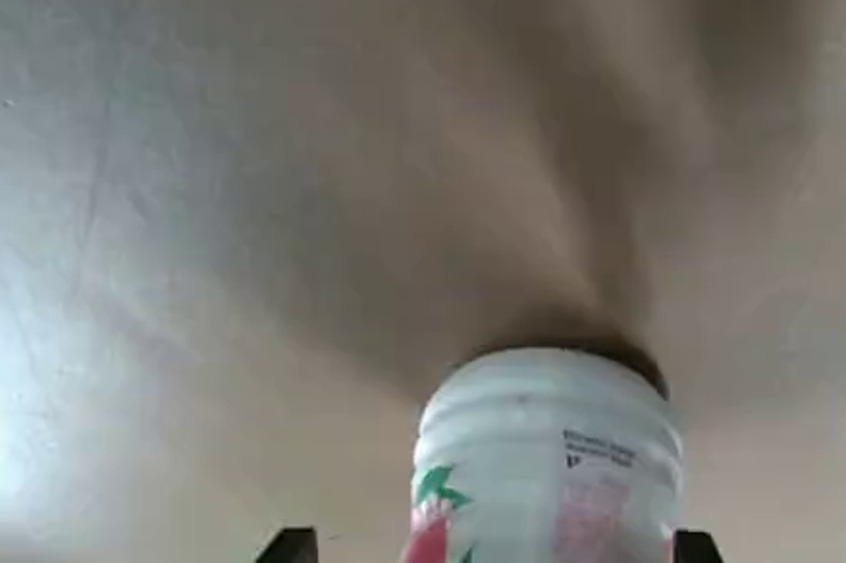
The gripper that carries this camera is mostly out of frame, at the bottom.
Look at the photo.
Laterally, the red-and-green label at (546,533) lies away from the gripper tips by 10 millimeters right.
